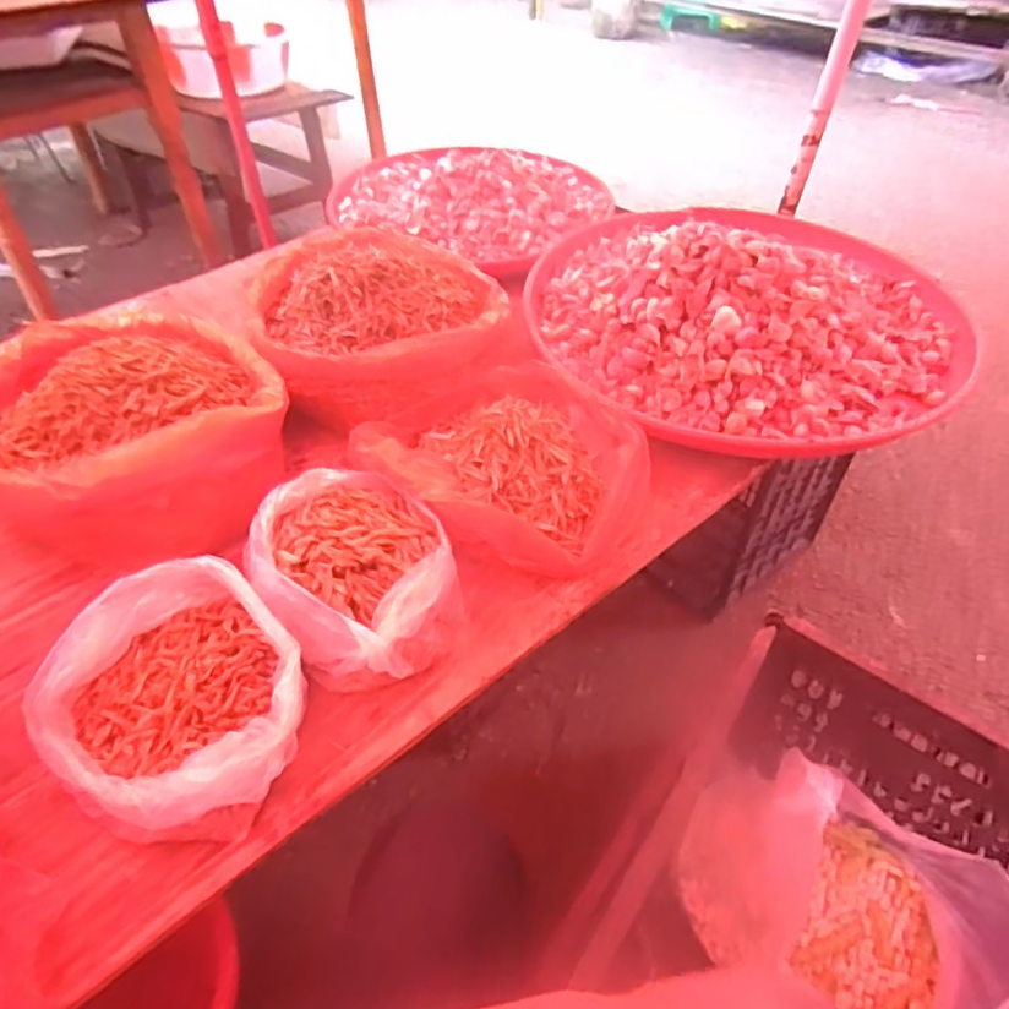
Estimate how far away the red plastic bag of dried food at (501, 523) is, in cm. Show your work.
Endpoints: (367, 423), (585, 575)
Actual size ≈ 29.6 cm
Apparent size = √((585 − 367)² + (575 − 423)²) = 266 px
Focal length ≈ 700 px
Depth = focal length × actual size ÷ apparent size = 700 × 29.6 ÷ 266 = 77.9 cm
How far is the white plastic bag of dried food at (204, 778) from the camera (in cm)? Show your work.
Endpoints: (175, 559), (175, 841)
Actual size ≈ 23.4 cm
Apparent size = 841 − 559 = 282 px
Depth = focal length × actual size ÷ apparent size = 700 × 23.4 ÷ 282 = 58.1 cm
